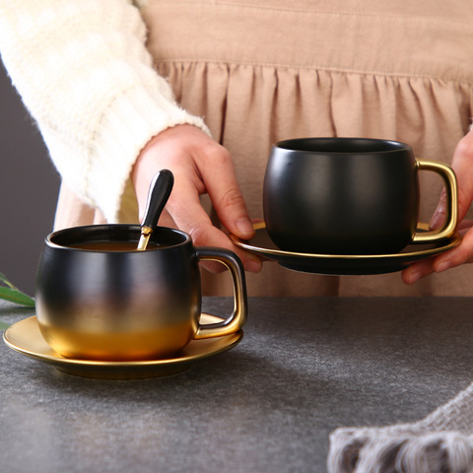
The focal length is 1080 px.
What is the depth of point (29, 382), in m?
0.678
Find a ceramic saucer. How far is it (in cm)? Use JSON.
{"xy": [341, 259], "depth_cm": 73.2}
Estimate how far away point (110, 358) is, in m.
0.654
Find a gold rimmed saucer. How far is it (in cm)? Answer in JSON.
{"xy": [115, 371], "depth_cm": 65.3}
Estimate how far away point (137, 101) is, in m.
0.864
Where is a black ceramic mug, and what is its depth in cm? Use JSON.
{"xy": [128, 292], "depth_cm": 64.0}
